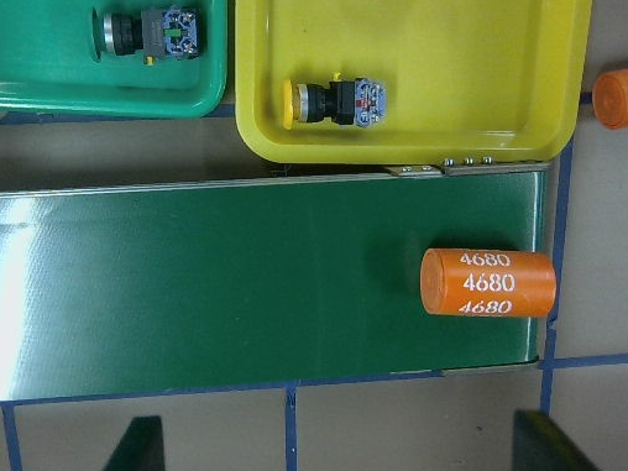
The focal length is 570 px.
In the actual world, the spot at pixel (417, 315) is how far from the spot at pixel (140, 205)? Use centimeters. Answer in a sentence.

The real-world distance between the spot at pixel (417, 315) and the spot at pixel (140, 205) is approximately 21.7 centimeters.

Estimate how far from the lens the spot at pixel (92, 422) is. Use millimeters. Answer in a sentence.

The spot at pixel (92, 422) has a depth from the camera of 502 millimeters.

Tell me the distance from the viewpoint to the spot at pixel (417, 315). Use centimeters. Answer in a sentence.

The depth of the spot at pixel (417, 315) is 43.4 centimeters.

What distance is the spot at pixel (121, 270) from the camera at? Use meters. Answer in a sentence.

Along the camera's viewing axis, the spot at pixel (121, 270) is 0.400 meters out.

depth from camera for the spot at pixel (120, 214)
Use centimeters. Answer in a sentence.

Measured from the camera, the spot at pixel (120, 214) is 39.0 centimeters away.

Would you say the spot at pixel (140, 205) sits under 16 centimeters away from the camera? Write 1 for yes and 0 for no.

0

